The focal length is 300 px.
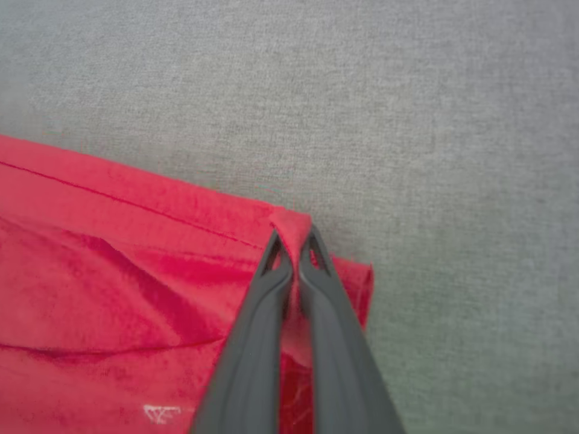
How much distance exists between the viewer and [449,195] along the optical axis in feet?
0.431

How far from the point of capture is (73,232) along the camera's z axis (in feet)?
0.539

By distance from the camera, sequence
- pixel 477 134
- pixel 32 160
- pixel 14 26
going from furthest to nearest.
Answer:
pixel 14 26 → pixel 32 160 → pixel 477 134

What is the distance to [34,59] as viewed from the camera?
23.3 centimetres

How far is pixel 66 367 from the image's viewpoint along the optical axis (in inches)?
5.93

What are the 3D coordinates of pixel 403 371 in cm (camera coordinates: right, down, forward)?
(4.7, 6.4, 12.1)

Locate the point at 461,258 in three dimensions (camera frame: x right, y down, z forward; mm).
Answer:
(73, 17, 125)

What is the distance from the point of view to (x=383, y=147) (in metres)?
0.143

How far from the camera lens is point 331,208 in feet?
0.462

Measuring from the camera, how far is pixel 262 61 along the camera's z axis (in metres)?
0.175

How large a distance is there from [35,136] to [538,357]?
314mm

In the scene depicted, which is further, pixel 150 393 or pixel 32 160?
pixel 32 160

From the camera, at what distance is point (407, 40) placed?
0.521 feet

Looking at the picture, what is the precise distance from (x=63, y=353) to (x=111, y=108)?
0.150 m

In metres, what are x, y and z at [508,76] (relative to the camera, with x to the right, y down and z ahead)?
(0.109, -0.070, 0.141)

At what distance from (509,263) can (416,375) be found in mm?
61

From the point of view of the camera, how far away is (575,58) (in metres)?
0.137

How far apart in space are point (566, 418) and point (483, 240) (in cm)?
7.4

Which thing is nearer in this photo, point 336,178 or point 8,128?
point 336,178

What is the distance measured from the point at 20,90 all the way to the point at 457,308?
1.088 ft

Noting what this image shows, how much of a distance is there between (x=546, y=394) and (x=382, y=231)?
3.48 inches

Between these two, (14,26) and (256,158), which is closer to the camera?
(256,158)

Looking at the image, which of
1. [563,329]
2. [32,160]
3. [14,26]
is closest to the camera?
[563,329]
